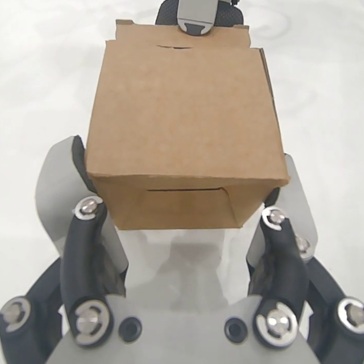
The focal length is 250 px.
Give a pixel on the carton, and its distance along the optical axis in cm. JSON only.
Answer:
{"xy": [186, 121], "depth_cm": 10.0}

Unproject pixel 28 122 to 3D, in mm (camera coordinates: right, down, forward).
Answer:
(-123, -47, 193)

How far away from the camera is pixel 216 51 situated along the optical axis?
0.389ft

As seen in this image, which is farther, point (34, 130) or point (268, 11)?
point (268, 11)

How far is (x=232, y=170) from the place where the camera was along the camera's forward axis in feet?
0.296

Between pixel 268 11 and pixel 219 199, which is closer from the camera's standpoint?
pixel 219 199

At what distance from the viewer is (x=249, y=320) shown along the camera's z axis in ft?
0.208

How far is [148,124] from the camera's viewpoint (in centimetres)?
9.9

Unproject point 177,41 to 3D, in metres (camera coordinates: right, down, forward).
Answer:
(-0.002, -0.074, 0.124)

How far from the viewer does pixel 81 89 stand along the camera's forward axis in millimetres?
209

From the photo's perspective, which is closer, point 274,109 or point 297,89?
point 274,109

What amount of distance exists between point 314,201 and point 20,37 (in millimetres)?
312

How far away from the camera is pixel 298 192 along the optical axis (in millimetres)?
97

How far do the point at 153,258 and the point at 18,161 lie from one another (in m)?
0.121

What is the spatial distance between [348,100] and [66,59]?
0.888 feet

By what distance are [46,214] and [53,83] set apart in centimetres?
17.1

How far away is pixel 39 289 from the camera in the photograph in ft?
0.274

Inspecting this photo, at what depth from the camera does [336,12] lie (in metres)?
0.283
